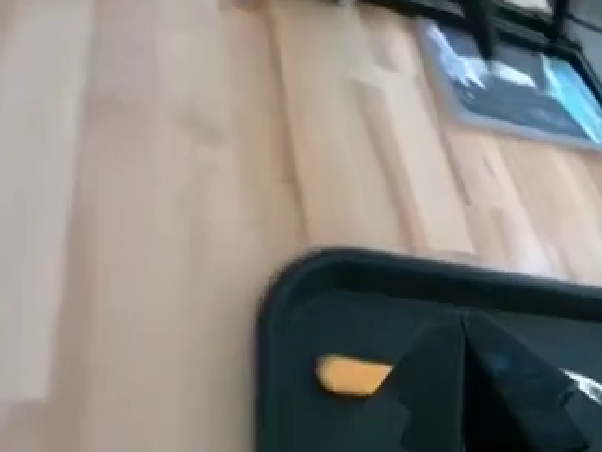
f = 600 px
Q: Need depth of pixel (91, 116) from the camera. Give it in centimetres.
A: 39.7 cm
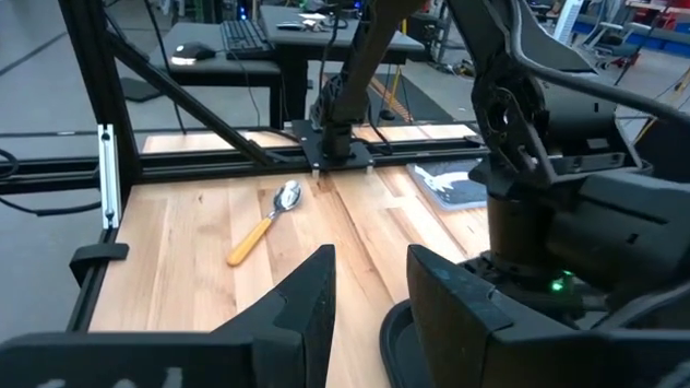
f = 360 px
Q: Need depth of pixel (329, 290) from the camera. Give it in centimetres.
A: 8.1 cm
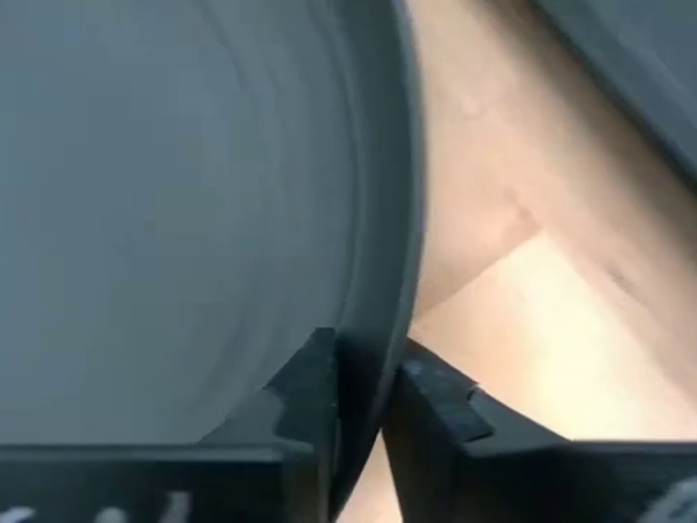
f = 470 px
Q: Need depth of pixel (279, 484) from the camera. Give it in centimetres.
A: 3.5 cm
